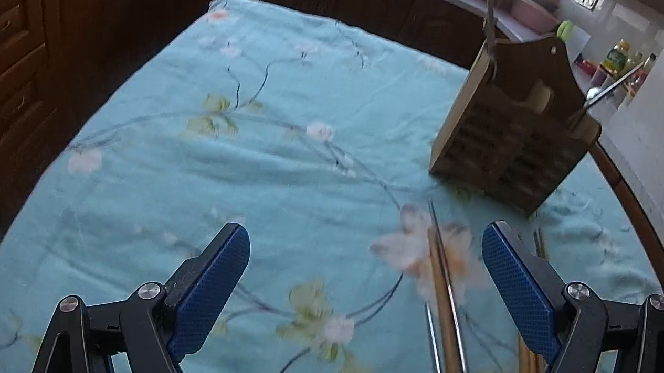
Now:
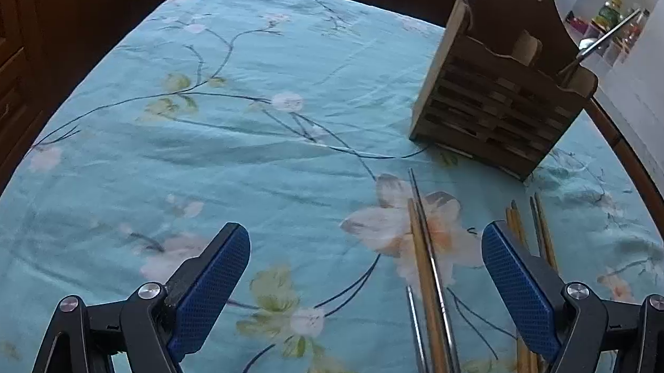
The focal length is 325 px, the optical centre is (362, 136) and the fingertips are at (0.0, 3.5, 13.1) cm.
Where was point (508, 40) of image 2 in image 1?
[524, 88]
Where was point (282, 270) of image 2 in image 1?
[318, 284]
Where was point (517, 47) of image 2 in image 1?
[531, 95]
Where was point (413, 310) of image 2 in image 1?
[430, 324]
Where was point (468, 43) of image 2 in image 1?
[490, 91]
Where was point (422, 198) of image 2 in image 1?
[440, 228]
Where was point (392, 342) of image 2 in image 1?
[412, 351]
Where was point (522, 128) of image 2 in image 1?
[530, 168]
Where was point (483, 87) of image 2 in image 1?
[498, 130]
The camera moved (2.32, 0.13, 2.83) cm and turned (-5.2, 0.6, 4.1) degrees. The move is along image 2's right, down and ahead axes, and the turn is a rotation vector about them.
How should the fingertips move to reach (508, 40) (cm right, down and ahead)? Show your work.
Same point in image 1: (524, 88)
Lens distortion: too large to triangulate
Depth by eye ≈ 28.7 cm
Right of the camera ≈ 14.4 cm
Down from the camera ≈ -9.5 cm
Offset = (right, down, depth) - fingertips = (14.4, -9.5, 28.7) - (0.0, 3.5, 13.1) = (14.4, -13.0, 15.6) cm
Would the fingertips close on that exact spot? no
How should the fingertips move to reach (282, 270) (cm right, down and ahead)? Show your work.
Same point in image 1: (318, 284)
Lens distortion: too large to triangulate
Depth by eye ≈ 18.2 cm
Right of the camera ≈ -4.9 cm
Down from the camera ≈ 8.2 cm
Offset = (right, down, depth) - fingertips = (-4.9, 8.2, 18.2) - (0.0, 3.5, 13.1) = (-4.9, 4.7, 5.1) cm
Would the fingertips close on that exact spot? no
